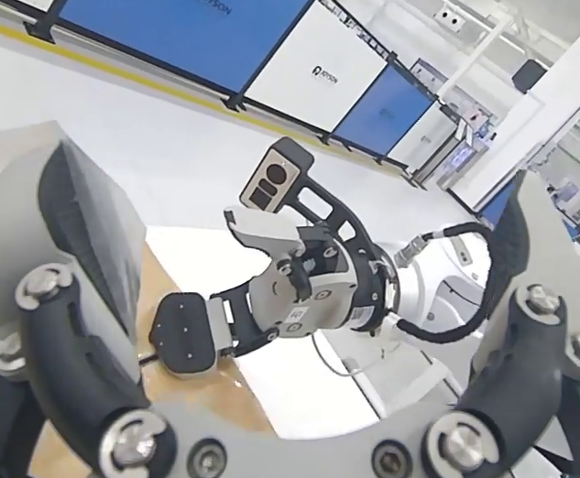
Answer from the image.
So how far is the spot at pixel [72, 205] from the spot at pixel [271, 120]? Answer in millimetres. The distance is about 3894 mm.
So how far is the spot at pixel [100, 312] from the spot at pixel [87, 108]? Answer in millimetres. The distance is about 2210 mm.
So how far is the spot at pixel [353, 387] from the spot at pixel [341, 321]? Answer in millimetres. The distance is about 441 mm.
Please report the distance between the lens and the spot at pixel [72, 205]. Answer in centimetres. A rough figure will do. About 9 cm.
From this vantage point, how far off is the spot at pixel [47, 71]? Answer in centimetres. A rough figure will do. The spot at pixel [47, 71] sits about 196 cm away.
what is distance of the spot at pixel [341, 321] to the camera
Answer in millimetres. Approximately 324 mm.
